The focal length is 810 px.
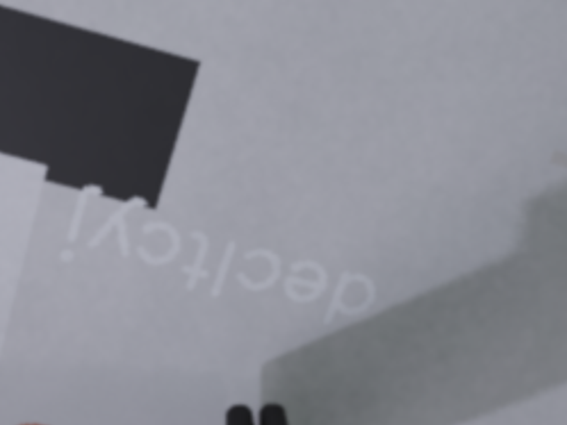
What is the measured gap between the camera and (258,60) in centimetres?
10.0

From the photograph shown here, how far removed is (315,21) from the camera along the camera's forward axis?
0.325 ft

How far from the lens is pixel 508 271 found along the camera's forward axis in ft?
0.38

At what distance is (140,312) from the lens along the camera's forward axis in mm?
112

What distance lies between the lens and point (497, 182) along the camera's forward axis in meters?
0.11

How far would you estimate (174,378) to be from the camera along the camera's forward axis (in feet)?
0.38

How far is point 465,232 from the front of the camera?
11.3 cm

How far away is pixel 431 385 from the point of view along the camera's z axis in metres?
0.12

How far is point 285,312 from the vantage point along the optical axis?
11.5 centimetres

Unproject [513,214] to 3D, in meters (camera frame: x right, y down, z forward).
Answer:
(0.030, 0.000, 0.113)
